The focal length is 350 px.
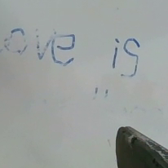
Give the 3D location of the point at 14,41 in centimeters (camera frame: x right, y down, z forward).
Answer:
(-7.9, -4.8, 39.1)

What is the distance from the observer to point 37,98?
42.0 centimetres

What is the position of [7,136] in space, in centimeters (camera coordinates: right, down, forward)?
(-9.5, 6.5, 42.8)

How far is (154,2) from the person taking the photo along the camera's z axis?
1.370ft

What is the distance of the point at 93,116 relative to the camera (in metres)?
0.444

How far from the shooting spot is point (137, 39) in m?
0.425

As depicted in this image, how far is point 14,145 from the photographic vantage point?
43.4cm

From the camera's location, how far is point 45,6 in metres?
0.387

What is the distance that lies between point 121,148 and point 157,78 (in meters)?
0.314

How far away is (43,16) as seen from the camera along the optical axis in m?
0.390

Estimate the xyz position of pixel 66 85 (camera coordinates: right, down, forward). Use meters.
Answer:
(-0.022, 0.001, 0.423)

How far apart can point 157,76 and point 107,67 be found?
0.213 feet

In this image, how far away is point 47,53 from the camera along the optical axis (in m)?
0.405

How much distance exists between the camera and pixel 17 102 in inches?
16.37

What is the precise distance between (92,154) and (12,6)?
0.703 feet
